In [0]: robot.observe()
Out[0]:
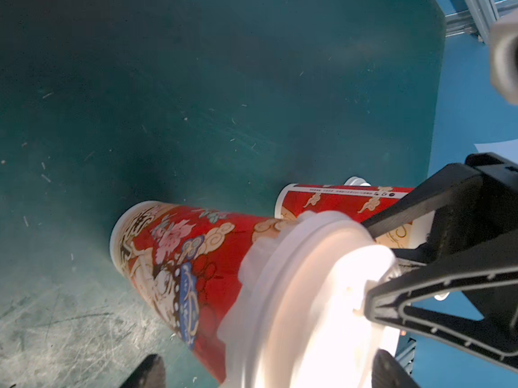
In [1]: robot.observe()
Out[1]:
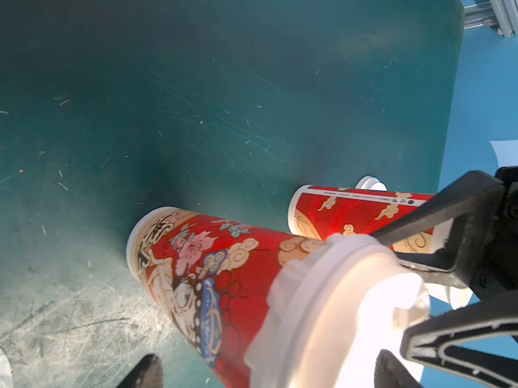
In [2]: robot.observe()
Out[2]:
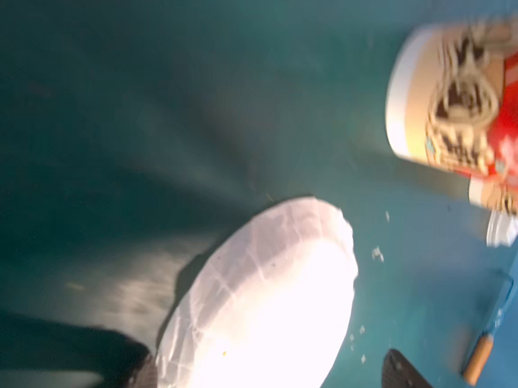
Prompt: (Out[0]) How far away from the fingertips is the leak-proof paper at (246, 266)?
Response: 29 mm.

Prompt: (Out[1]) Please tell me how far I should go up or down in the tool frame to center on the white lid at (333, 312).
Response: 8 mm up.

